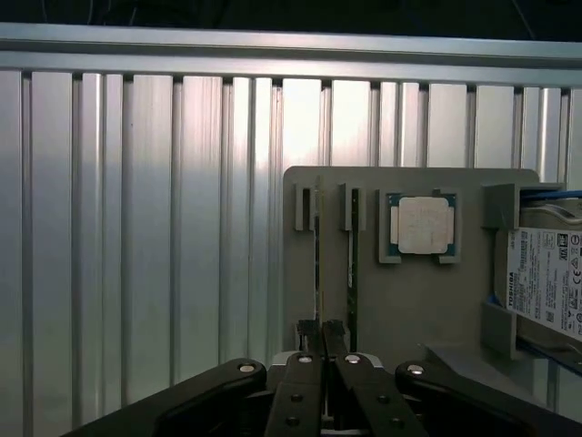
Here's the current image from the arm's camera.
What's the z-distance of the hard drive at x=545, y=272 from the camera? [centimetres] I'd say 22.6 cm.
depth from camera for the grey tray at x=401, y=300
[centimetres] It's roughly 28.5 cm from the lens.
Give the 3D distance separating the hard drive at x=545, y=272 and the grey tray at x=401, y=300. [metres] Roughly 0.099 m in a straight line.
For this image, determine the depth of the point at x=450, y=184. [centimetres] The point at x=450, y=184 sits about 28.5 cm away.
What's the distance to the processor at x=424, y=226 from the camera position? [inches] The depth is 10.7 in.
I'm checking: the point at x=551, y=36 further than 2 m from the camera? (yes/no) No.
